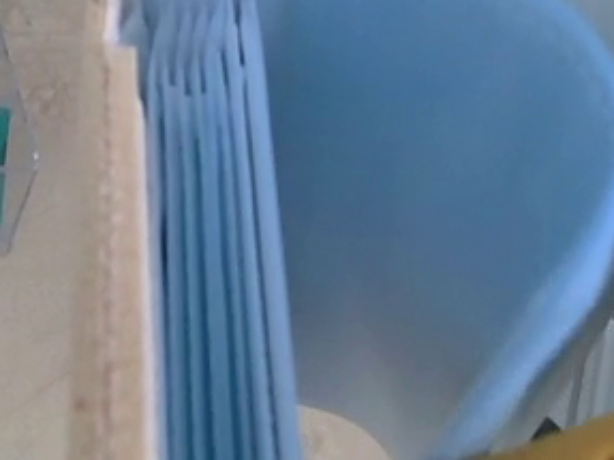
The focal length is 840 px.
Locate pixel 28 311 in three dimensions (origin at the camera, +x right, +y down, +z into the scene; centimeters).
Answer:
(-12.3, 3.6, 36.0)

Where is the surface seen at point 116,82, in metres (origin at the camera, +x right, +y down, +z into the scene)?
(-0.015, -0.011, 0.063)

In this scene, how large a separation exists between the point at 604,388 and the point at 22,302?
48.8 cm

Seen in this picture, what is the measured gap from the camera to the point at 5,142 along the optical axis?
0.345m

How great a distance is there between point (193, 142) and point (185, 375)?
0.060 feet

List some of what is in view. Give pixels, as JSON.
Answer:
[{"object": "holder", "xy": [446, 163]}]

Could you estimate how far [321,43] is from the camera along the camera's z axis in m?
0.085

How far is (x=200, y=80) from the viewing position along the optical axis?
0.067 metres

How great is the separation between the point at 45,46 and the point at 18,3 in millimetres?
31

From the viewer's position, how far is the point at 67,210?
0.404 m

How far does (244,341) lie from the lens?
0.058 metres

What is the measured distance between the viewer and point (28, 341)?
0.353m

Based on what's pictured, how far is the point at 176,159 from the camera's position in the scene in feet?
0.208

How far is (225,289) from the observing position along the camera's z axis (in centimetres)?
6.0
